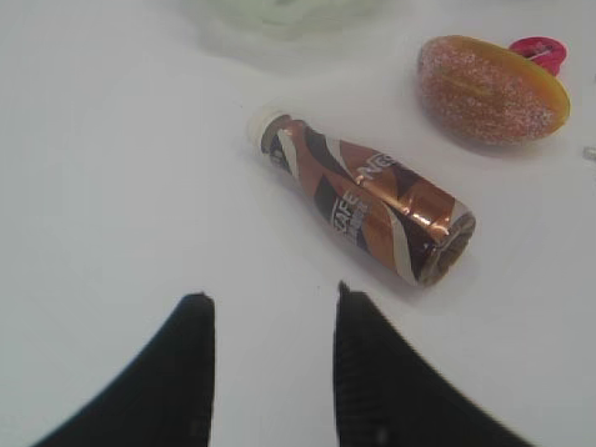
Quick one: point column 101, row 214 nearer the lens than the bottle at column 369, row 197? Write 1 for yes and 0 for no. 0
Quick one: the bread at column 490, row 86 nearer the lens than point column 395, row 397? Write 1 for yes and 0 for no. 0
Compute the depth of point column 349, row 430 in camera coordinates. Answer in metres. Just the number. 0.108
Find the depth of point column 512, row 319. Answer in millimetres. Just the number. 387
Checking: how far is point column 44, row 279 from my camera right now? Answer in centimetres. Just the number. 39.5
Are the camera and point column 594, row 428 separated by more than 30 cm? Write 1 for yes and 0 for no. 1
